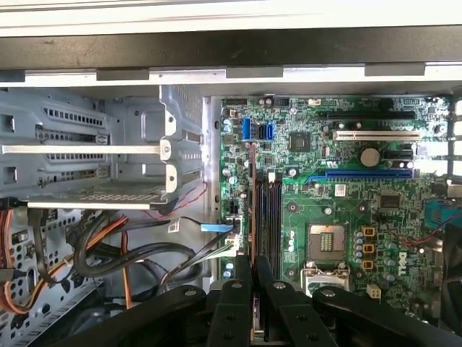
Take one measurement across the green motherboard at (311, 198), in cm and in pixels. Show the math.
Actual span ~ 22.7 cm
Edges: (221, 194), (427, 205)
Apparent span = sqrt((427 - 221)**2 + (205 - 194)**2) = 206 px
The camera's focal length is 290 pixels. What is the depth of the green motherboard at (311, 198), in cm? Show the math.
Distance from the camera = focal length * actual span / apparent span = 290 * 22.7 / 206 = 32.0 cm
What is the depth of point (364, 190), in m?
0.312
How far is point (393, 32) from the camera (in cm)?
14.9
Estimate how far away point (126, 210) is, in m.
0.333
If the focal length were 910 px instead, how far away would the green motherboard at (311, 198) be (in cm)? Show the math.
Distance from the camera = focal length * actual span / apparent span = 910 * 22.7 / 206 = 100.3 cm
